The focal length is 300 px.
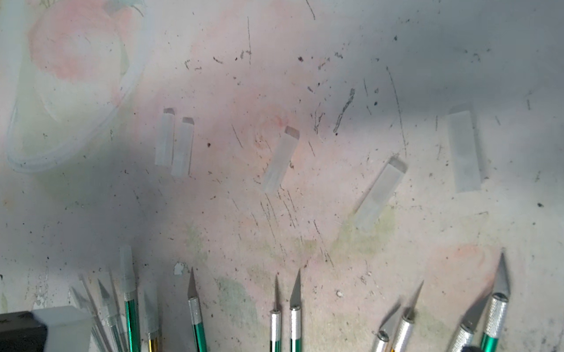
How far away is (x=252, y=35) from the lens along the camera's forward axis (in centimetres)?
22.2

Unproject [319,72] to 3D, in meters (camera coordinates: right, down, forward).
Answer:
(0.026, -0.063, 0.199)

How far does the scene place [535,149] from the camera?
145 millimetres

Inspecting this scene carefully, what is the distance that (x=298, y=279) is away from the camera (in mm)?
211

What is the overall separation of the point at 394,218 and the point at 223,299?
0.500 feet

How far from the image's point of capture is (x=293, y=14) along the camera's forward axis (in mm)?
207

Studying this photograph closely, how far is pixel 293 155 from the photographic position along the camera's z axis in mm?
210

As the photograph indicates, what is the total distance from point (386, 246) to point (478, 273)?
52 millimetres

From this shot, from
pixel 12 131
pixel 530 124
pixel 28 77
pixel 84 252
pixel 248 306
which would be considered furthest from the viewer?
pixel 12 131

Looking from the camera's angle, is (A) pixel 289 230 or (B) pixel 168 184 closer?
(A) pixel 289 230

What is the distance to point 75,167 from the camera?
1.078ft

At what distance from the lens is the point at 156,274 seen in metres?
0.280

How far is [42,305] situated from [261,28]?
1.308 feet

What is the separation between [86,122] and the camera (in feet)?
1.039

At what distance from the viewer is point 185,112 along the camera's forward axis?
256 millimetres

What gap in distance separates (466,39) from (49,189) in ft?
1.363

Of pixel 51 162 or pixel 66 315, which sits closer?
pixel 66 315

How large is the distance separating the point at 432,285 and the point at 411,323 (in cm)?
2.5

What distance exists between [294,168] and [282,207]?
0.094 feet

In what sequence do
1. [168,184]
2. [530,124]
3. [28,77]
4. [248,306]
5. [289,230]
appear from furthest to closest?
[28,77]
[168,184]
[248,306]
[289,230]
[530,124]

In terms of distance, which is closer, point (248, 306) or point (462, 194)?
point (462, 194)

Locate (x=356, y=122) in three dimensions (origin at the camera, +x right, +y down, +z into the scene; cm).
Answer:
(4.8, -3.1, 18.9)

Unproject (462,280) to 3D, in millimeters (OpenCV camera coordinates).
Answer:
(104, 56, 162)
